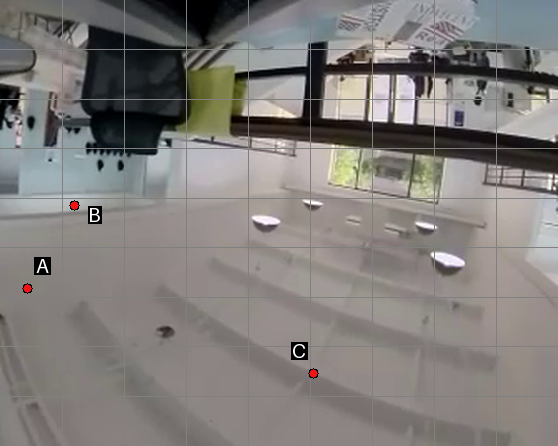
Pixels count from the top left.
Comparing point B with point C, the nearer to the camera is point C.
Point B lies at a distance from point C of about 470 cm.
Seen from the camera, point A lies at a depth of 227 cm.
